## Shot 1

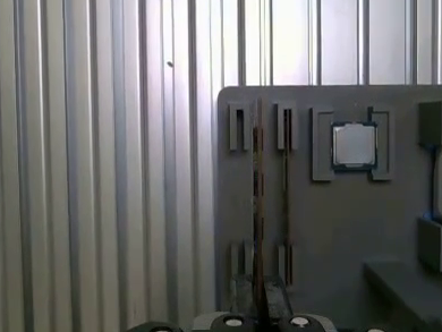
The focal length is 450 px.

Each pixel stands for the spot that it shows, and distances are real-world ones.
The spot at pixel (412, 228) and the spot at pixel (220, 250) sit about 15.6 centimetres from each other.
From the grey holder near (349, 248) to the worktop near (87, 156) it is 22.4 centimetres.
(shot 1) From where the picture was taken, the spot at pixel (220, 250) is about 36.2 centimetres away.
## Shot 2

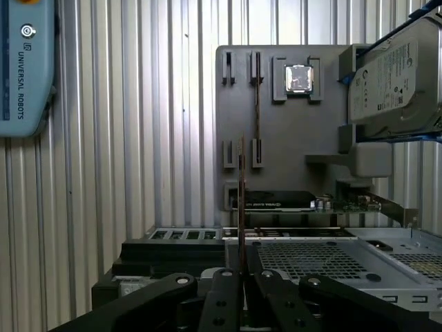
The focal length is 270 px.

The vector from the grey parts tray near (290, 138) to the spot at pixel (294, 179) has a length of 5.3 centimetres.
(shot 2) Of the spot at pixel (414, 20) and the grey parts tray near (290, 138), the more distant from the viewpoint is the grey parts tray near (290, 138).
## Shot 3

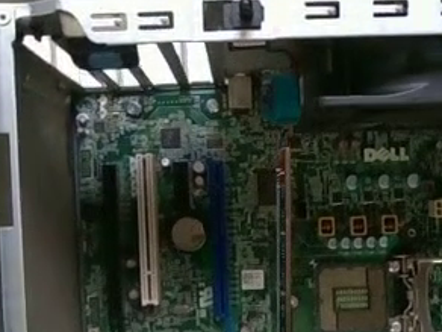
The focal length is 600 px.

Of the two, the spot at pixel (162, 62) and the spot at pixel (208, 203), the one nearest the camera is the spot at pixel (162, 62).
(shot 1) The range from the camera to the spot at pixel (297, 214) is 35.9 centimetres.
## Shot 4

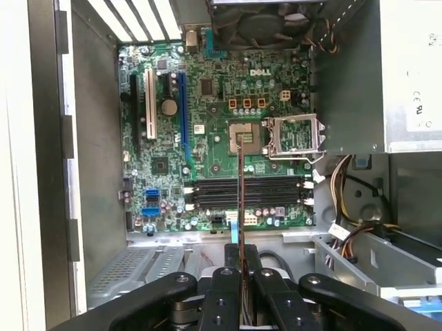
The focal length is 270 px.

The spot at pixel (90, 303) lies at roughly 21.7 centimetres from the camera.
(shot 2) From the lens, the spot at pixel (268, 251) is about 27.3 centimetres away.
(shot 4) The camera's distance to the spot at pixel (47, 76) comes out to 19.4 centimetres.
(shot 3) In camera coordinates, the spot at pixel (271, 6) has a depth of 19.6 centimetres.
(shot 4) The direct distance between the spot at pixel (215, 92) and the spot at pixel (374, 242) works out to 25.7 centimetres.
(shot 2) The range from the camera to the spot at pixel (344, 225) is 36.7 centimetres.
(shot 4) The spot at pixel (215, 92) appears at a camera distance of 35.0 centimetres.
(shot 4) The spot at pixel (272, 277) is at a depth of 11.4 centimetres.
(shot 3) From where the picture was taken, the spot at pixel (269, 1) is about 19.6 centimetres away.
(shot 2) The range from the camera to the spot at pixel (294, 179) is 35.6 centimetres.
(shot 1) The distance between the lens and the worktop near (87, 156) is 36.2 centimetres.
